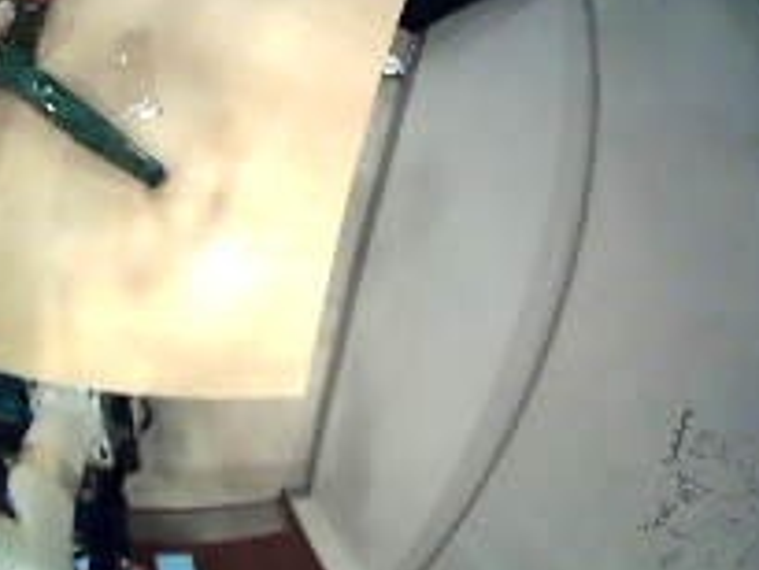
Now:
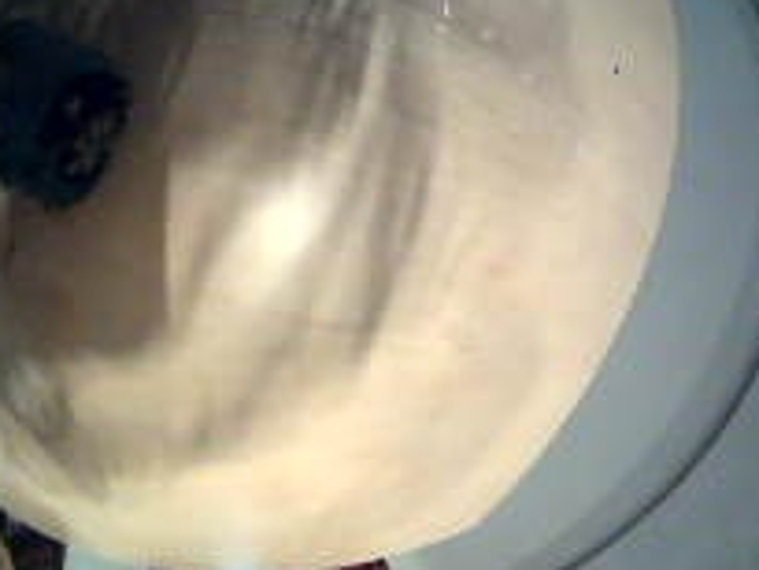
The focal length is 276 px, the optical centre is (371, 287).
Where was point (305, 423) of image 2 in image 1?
[188, 251]
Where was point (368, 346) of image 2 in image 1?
[204, 227]
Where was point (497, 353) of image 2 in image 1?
[248, 239]
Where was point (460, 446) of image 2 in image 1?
[247, 284]
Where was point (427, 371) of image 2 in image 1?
[223, 240]
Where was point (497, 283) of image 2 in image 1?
[241, 214]
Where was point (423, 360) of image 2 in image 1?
[221, 235]
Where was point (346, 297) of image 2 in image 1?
[199, 214]
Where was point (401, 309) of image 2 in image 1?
[212, 218]
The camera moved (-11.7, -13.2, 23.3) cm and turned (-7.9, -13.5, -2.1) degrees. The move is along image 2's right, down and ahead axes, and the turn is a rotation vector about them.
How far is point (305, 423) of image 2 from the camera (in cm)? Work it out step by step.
In image 1: (188, 251)
Lens distortion: too large to triangulate
Depth ≈ 8.0 cm
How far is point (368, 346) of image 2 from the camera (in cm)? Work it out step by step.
In image 1: (204, 227)
Lens distortion: too large to triangulate
Depth ≈ 7.6 cm
